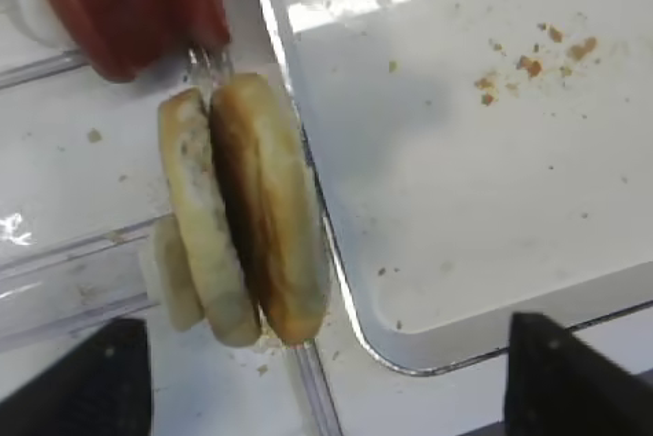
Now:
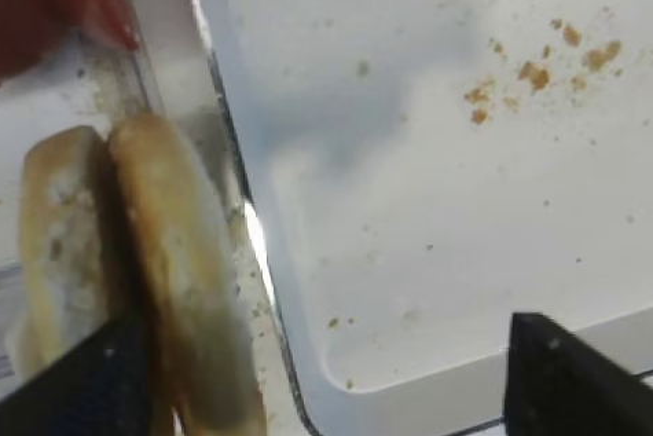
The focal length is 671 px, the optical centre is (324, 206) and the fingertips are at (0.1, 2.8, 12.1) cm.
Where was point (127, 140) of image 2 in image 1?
[226, 86]
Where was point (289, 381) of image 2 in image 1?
[350, 316]
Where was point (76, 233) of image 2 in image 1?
[197, 139]
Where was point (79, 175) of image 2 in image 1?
[197, 105]
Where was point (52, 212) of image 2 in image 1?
[182, 126]
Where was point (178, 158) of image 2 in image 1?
[263, 83]
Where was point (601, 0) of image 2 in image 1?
[576, 6]
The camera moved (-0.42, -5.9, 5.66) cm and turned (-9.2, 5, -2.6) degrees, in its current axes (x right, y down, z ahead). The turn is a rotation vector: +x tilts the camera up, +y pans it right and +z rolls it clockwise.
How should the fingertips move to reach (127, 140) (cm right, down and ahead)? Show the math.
Match in image 1: (226, 86)
Lens distortion: small
Without the rotation = (226, 86) rotated by (9.2, -5, 2.6) degrees = (168, -39)
Shift in y = -39 − 140 = -179 px
Pixels from centre = -39 − 206 = -245 px
Depth = (focal length × move down − pixels from centre × move ahead) ÷ shift = (671 × (-5.9) − (-245) × 5.66) ÷ (-179) = (-3958.9 − (-1386.7)) ÷ (-179) = -2572.2 ÷ (-179) = 14.4 cm
Right of the camera = (x − centre x) × depth ÷ focal length = (127 − 324) × 14.4 ÷ 671 = -4.2 cm
Down from the camera = (y − centre y) × depth ÷ focal length = (140 − 206) × 14.4 ÷ 671 = -1.4 cm
From the fingertips = (right, down, depth) − fingertips = (-4.2, -1.4, 14.4) − (0.1, 2.8, 12.1) = (-4.3, -4.2, 2.3) cm
Would the fingertips close on that exact spot? no
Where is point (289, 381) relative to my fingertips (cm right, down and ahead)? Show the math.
Match in image 1: (350, 316)
Lens distortion: small
Without the rotation = (350, 316) rotated by (9.2, -5, 2.6) degrees = (289, 207)
Shift in y = 207 − 381 = -174 px
Pixels from centre = 207 − 206 = 1 px
Depth = (focal length × move down − pixels from centre × move ahead) ÷ shift = (671 × (-5.9) − 1 × 5.66) ÷ (-174) = (-3958.9 − 5.66) ÷ (-174) = -3964.56 ÷ (-174) = 22.8 cm
Right of the camera = (x − centre x) × depth ÷ focal length = (289 − 324) × 22.8 ÷ 671 = -1.2 cm
Down from the camera = (y − centre y) × depth ÷ focal length = (381 − 206) × 22.8 ÷ 671 = 5.9 cm
From the fingertips = (right, down, depth) − fingertips = (-1.2, 5.9, 22.8) − (0.1, 2.8, 12.1) = (-1.3, 3.1, 10.7) cm
Would the fingertips close on that exact spot? no
